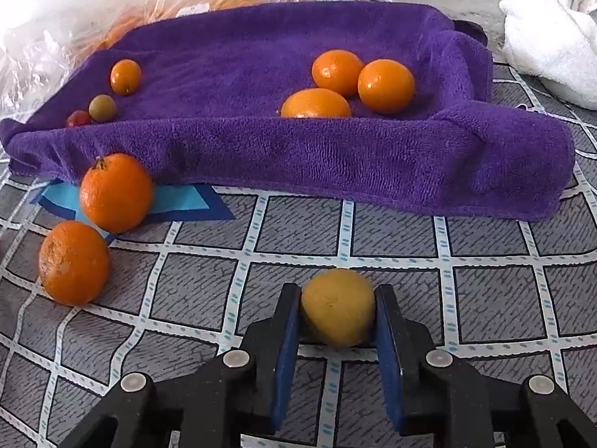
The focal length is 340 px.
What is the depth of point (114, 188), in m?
0.14
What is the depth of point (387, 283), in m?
0.13
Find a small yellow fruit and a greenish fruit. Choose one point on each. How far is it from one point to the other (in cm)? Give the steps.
Small yellow fruit: pixel (339, 307), depth ≈ 10.6 cm
Greenish fruit: pixel (103, 106), depth ≈ 21.6 cm
Difference across the image ≈ 21.9 cm
Depth difference = 21.6 - 10.6 = 11.0 cm
Distance = √(difference across the image² + depth difference²) = √(21.9² + 11.0²) = 24.5 cm
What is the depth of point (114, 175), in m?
0.14
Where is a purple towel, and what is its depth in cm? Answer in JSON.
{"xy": [274, 158], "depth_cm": 15.7}
